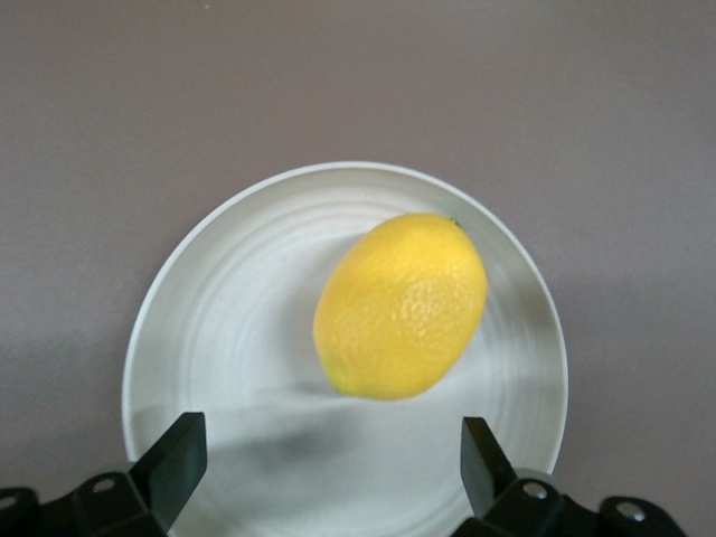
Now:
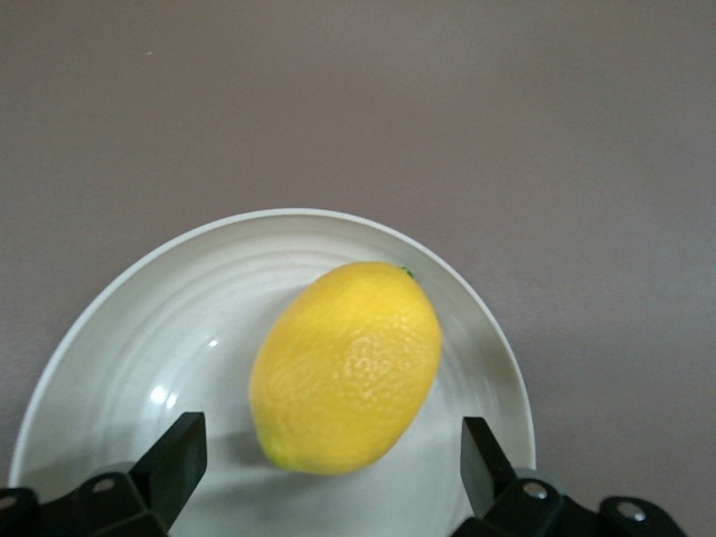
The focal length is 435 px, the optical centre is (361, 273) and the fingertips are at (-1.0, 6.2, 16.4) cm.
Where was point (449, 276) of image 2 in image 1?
[494, 227]
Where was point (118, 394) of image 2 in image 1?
[198, 328]
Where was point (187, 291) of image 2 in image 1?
[253, 238]
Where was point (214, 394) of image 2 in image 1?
[279, 330]
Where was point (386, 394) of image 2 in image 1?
[438, 334]
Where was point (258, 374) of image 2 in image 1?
[323, 313]
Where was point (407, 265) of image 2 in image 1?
[455, 216]
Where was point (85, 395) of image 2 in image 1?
[172, 328]
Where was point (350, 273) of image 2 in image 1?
[405, 224]
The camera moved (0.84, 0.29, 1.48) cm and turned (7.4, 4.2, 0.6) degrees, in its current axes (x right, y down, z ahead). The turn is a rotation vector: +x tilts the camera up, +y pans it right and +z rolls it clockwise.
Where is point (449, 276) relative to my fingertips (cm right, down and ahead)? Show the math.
In image 1: (494, 227)
Lens distortion: small, but the shift is too small to rely on once the turn is undone
Depth ≈ 19.8 cm
Right of the camera = (x - centre x) * depth / focal length = (449 - 361) * 19.8 / 435 = 4.0 cm
Down from the camera = (y - centre y) * depth / focal length = (276 - 273) * 19.8 / 435 = 0.1 cm
From the fingertips = (right, down, depth) - fingertips = (4.0, 0.1, 19.8) - (-1.0, 6.2, 16.4) = (5.0, -6.1, 3.4) cm
Would the fingertips close on that exact spot? no
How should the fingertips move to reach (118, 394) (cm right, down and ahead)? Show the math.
In image 1: (198, 328)
Lens distortion: small
With the camera's turn undone = (198, 328) rotated by (-7.4, -4.2, -0.6) degrees = (157, 391)
Disparity in x = 157 - 118 = 39 px
Pixels from centre = 157 - 361 = -204 px
Depth = (focal length * move right - pixels from centre * move ahead) / disparity = (435 * 0.84 - (-204) * 1.48) / 39 = (365.4 - (-301.92)) / 39 = 667.32 / 39 = 17.1 cm
Right of the camera ≈ -9.7 cm
Down from the camera ≈ 4.8 cm
From the fingertips = (right, down, depth) - fingertips = (-9.7, 4.8, 17.1) - (-1.0, 6.2, 16.4) = (-8.7, -1.4, 0.7) cm
Would the fingertips close on that exact spot? no
